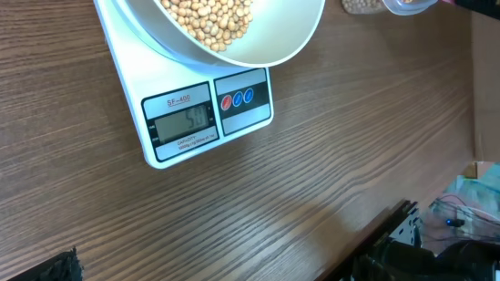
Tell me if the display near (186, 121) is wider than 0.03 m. no
